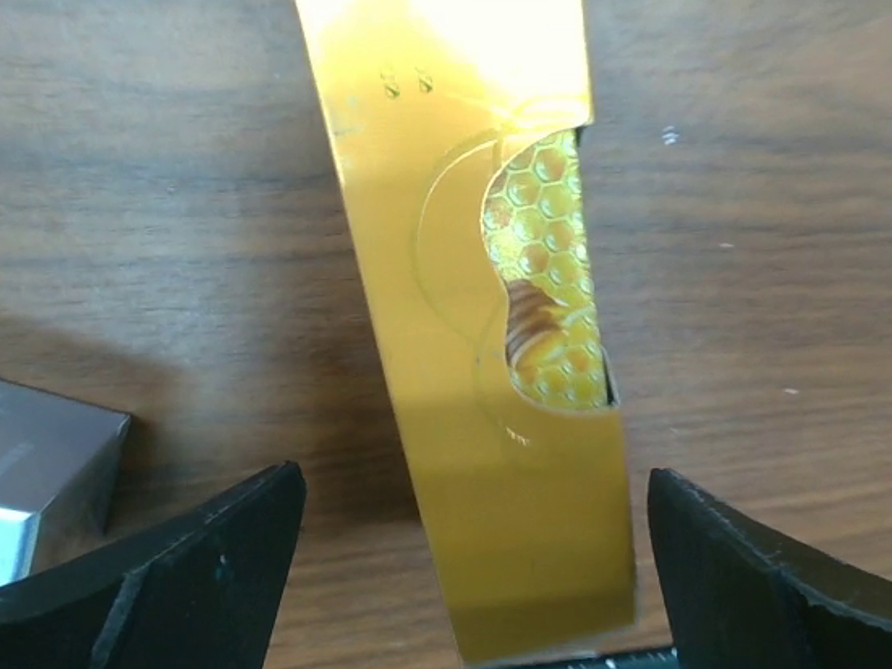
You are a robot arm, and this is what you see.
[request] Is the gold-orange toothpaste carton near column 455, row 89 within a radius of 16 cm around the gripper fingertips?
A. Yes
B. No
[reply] A. Yes
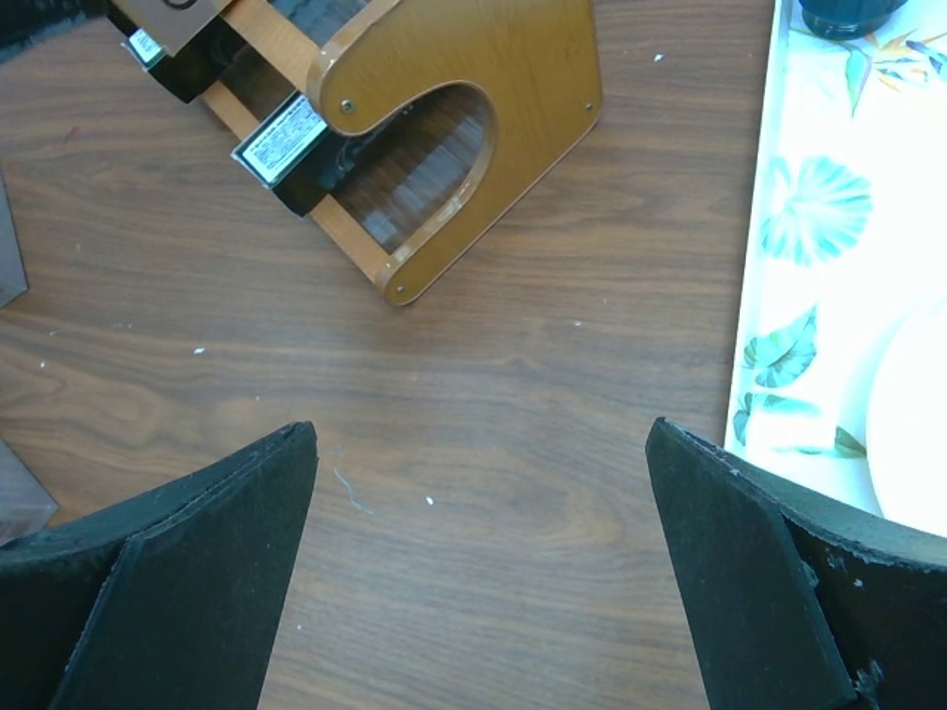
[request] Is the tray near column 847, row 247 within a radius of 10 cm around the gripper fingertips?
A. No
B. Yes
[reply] A. No
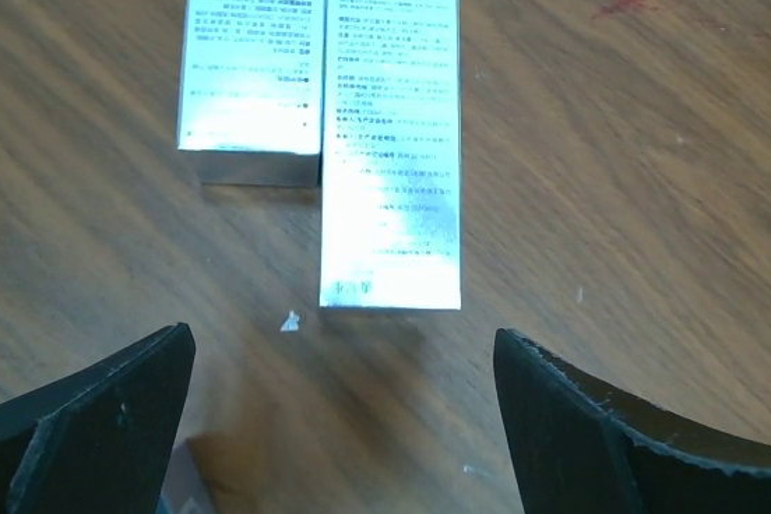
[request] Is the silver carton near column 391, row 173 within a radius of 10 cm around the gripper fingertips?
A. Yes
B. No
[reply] A. Yes
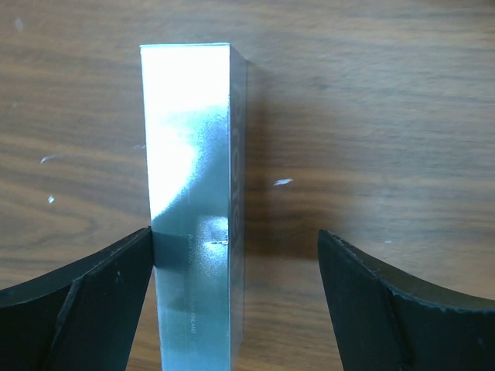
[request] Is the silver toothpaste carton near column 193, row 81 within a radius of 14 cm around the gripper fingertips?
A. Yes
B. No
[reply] A. Yes
